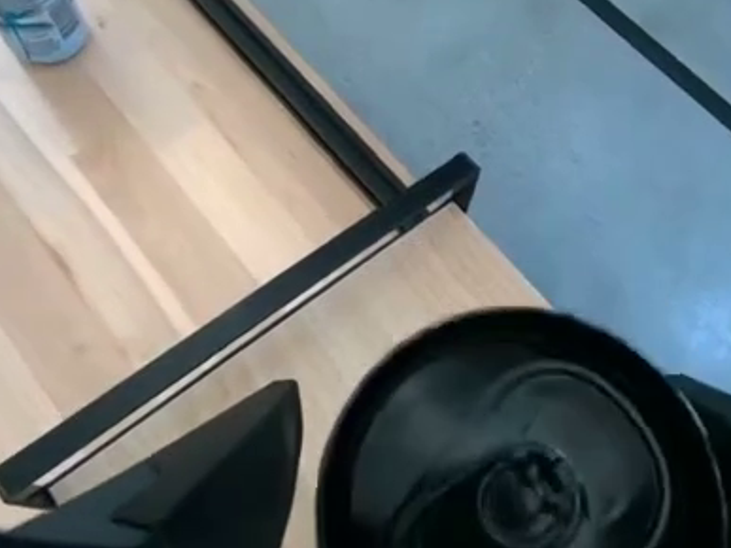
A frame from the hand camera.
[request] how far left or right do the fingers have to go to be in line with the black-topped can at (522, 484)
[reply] 0.3cm to the right
